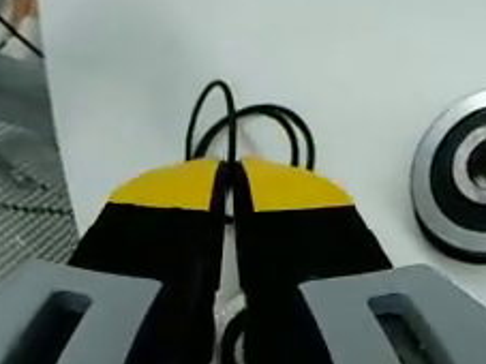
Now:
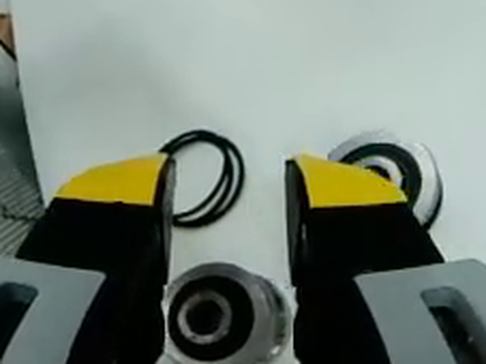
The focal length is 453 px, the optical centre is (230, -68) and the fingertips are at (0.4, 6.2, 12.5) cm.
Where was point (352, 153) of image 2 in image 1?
[462, 120]
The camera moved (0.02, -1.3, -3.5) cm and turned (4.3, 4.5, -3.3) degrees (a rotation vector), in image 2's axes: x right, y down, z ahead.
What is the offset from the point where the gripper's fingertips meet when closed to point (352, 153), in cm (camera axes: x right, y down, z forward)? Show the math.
Match in image 1: (462, 120)
Lens distortion: too large to triangulate
Depth by eye ≈ 13.3 cm
Right of the camera ≈ 4.0 cm
Down from the camera ≈ 7.3 cm
Offset = (right, down, depth) - fingertips = (4.0, 7.3, 13.3) - (0.4, 6.2, 12.5) = (3.6, 1.1, 0.8) cm
Would the fingertips close on that exact spot? maybe
